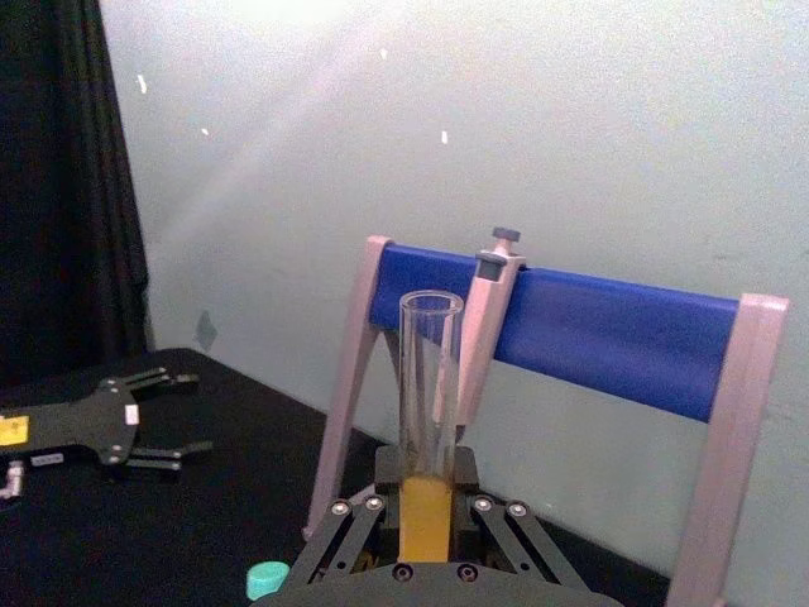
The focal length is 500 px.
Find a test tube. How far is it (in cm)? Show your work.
Position in the image: (436, 407)
Opposite edges: (400, 426), (455, 426)
Size in pixels = 455 - 400 = 55 px
Actual size ≈ 1.5 cm
Depth = focal length × actual size / size in pixels = 500 × 1.5 / 55 = 13.6 cm
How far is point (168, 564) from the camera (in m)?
0.415
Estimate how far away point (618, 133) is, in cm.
38.6
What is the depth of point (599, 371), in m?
0.304
